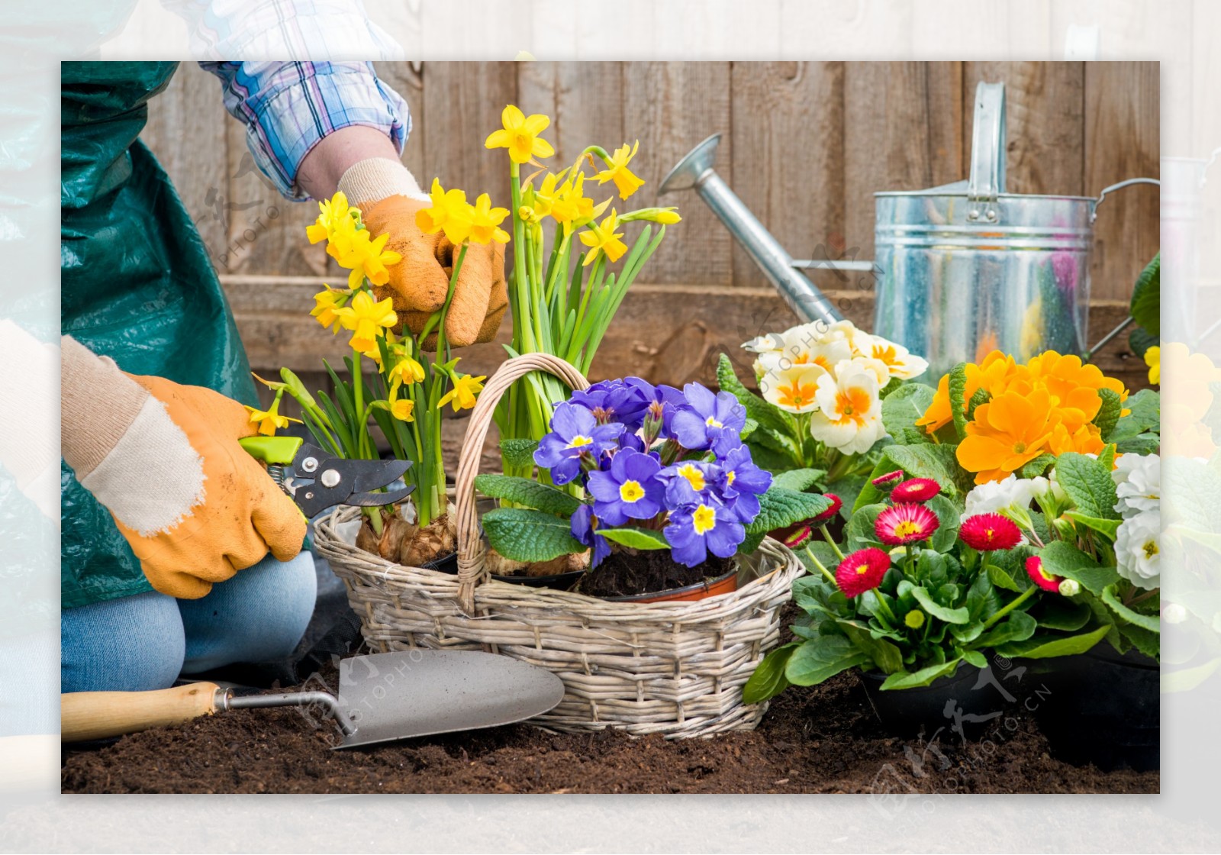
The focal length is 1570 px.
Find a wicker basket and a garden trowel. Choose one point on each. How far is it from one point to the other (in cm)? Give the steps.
Wicker basket: pixel (568, 626), depth: about 100.4 cm
Garden trowel: pixel (357, 701), depth: about 103.1 cm
Gap in the image plane: about 14.9 cm
Depth gap = 103.1 - 100.4 = 2.7 cm
Straight-line distance = sqrt(gap in the image plane^2 + depth gap^2) = sqrt(14.9^2 + 2.7^2) = 15.1 cm
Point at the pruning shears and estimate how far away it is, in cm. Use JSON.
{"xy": [326, 474], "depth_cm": 104.5}
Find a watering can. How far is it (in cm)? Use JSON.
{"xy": [946, 256], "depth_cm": 130.2}
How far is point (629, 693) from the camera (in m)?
1.018
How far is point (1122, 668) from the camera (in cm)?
99.9
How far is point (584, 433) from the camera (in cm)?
99.5
